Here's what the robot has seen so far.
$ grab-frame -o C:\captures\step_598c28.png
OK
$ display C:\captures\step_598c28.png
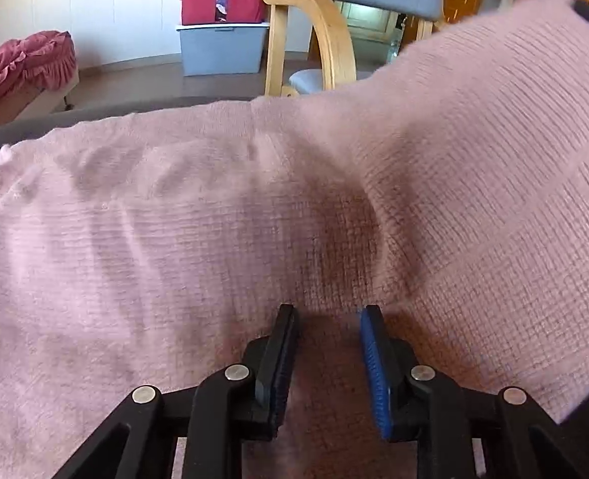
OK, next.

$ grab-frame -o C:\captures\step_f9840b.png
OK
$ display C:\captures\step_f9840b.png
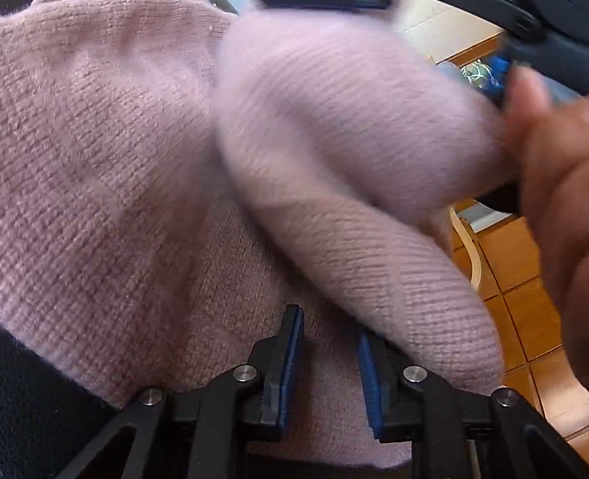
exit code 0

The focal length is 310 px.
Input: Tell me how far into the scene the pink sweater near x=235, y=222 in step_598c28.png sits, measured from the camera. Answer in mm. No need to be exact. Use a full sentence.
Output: In camera coordinates, the pink sweater near x=235, y=222 in step_598c28.png has a depth of 107mm.
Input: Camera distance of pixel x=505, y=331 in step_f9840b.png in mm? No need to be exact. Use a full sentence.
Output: The distance between the lens and pixel x=505, y=331 in step_f9840b.png is 1045mm.
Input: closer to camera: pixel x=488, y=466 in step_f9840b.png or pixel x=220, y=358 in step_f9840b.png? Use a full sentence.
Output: Depth-wise, of pixel x=488, y=466 in step_f9840b.png and pixel x=220, y=358 in step_f9840b.png, the nearer is pixel x=488, y=466 in step_f9840b.png.
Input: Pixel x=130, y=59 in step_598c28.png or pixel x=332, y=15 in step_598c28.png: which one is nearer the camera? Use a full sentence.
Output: When pixel x=130, y=59 in step_598c28.png and pixel x=332, y=15 in step_598c28.png are compared by distance to the camera, the closer is pixel x=332, y=15 in step_598c28.png.
